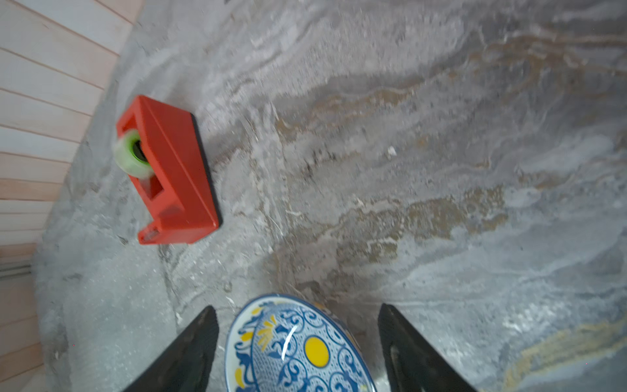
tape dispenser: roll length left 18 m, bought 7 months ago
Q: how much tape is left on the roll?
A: there's 18 m of tape left on the roll.
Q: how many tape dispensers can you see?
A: just one
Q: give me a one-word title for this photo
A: countertop
Q: Distance of point 358,150 from the lens in m? Roughly is fine. Reply in plain English.
A: The depth is 0.19 metres.
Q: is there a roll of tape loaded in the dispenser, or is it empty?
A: there's a roll loaded in it.
Q: Taking depth into account, what's the distance between point 237,188 and the red tape dispenser at 169,169 in m? Roughly is fine. Reply in plain English.
A: My estimate is 0.07 metres.
